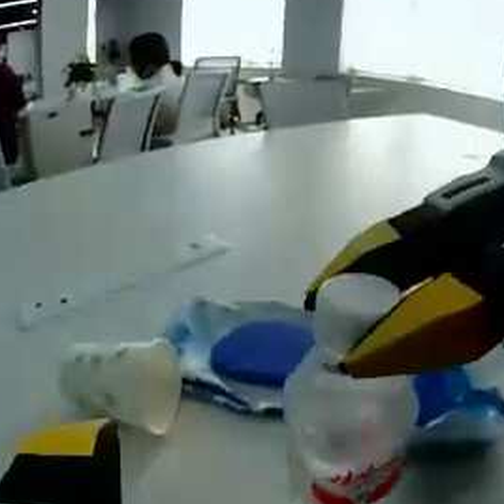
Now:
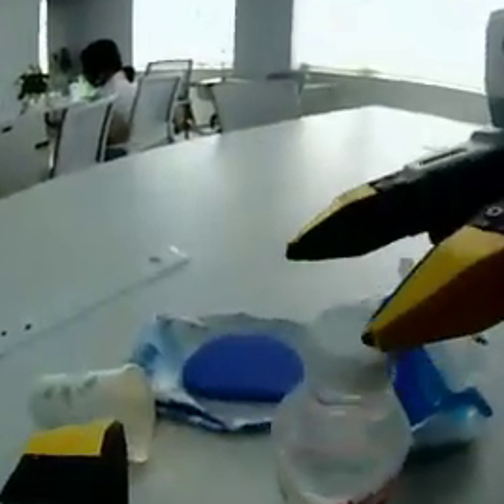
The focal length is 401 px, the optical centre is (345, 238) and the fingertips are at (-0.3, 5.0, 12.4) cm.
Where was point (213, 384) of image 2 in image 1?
[241, 367]
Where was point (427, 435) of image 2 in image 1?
[445, 430]
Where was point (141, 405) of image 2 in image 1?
[168, 381]
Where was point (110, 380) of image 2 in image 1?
[140, 352]
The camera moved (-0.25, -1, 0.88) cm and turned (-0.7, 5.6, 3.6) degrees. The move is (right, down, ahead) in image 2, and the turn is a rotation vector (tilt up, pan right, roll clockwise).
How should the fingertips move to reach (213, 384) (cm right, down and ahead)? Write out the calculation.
Same point in image 1: (241, 367)
Lens distortion: too large to triangulate
Depth by eye ≈ 30.0 cm
Right of the camera ≈ -10.8 cm
Down from the camera ≈ 12.0 cm
From the fingertips = (right, down, depth) - fingertips = (-10.8, 12.0, 30.0) - (-0.3, 5.0, 12.4) = (-10.5, 7.0, 17.6) cm
If I closed now, would that point be between the fingertips? no
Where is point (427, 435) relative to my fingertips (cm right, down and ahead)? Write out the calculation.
Same point in image 1: (445, 430)
Lens distortion: too large to triangulate
Depth by eye ≈ 25.2 cm
Right of the camera ≈ 5.8 cm
Down from the camera ≈ 13.8 cm
From the fingertips = (right, down, depth) - fingertips = (5.8, 13.8, 25.2) - (-0.3, 5.0, 12.4) = (6.1, 8.8, 12.8) cm
If I closed now, would that point be between the fingertips? no
